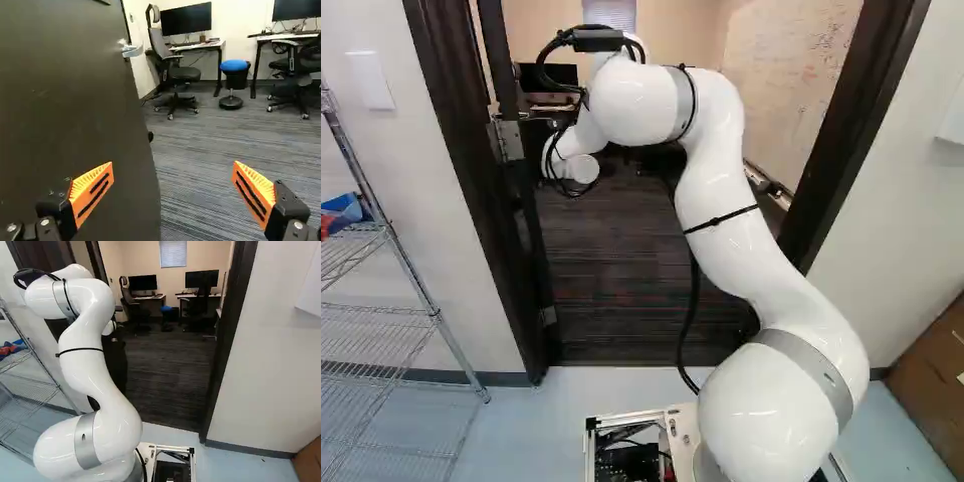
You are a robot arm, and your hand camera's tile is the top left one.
Tell me the distance from the camera to the spot at (x=157, y=159). [centimetres] Roughly is fine. Spell it out.

One hundred fifty-one centimetres

What's farther from the viewpoint: the spot at (x=163, y=161) or the spot at (x=227, y=193)?

The spot at (x=163, y=161)

What is the depth separation between the spot at (x=248, y=123) and the spot at (x=237, y=90), the farther of the two (centimetres)? Roughly is fine. Spell it out.

Eighty-six centimetres

nearer the camera? the spot at (x=309, y=126) or the spot at (x=269, y=91)

The spot at (x=309, y=126)

Determine the distance from the spot at (x=163, y=161) to the spot at (x=248, y=123). [centimetres] Roughly is fine. Spell it out.

One hundred eight centimetres

Compute the norm of the vector from the spot at (x=269, y=91) to the spot at (x=157, y=159). [centimetres] Roughly is fine. Spell it out.

Two hundred eleven centimetres

How far does the spot at (x=309, y=126) sit from the spot at (x=237, y=90) (centimetres)? Roughly is fine. Spell it out.

One hundred twenty-three centimetres

